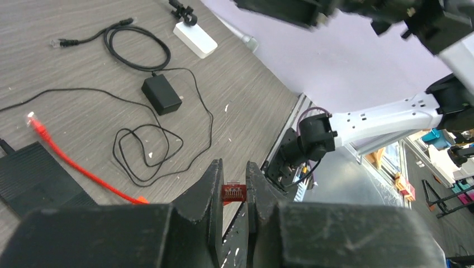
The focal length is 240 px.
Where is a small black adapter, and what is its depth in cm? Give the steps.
Location: (157, 89)
Edges: (149, 77), (172, 111)
Apparent size = √((172 − 149)² + (111 − 77)²) = 41 px
Physical size ≈ 7.8 cm
Depth = focal length × physical size / apparent size = 240 × 7.8 / 41 = 45.7 cm
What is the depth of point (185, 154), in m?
0.464
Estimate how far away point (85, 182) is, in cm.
34.7
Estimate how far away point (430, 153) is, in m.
1.244
